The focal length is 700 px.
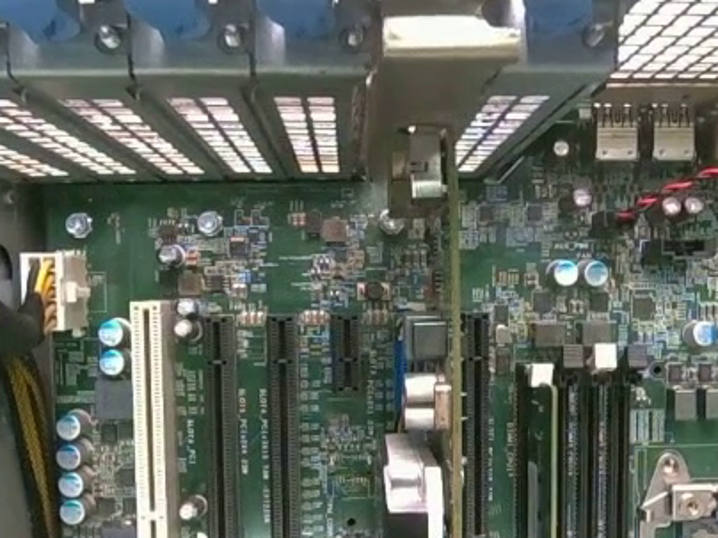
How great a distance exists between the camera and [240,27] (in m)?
0.120

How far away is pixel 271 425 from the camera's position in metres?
0.225

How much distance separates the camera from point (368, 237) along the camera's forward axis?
229 mm

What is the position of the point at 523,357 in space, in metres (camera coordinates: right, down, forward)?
(0.054, 0.029, 0.228)

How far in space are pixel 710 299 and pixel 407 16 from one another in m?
0.165

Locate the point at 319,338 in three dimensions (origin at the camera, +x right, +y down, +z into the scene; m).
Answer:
(-0.013, 0.023, 0.227)

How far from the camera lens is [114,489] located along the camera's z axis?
0.733 ft

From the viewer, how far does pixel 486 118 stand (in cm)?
15.5

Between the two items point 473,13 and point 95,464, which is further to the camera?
point 95,464

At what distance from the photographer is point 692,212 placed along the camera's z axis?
218mm

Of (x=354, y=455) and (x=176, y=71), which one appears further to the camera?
(x=354, y=455)

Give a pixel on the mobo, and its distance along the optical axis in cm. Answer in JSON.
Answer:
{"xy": [308, 274], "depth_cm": 22.9}

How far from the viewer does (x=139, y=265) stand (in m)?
0.228

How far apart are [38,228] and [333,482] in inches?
5.00

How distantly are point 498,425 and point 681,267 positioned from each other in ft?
0.263

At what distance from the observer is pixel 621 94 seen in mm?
207

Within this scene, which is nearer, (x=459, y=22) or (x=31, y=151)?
(x=459, y=22)
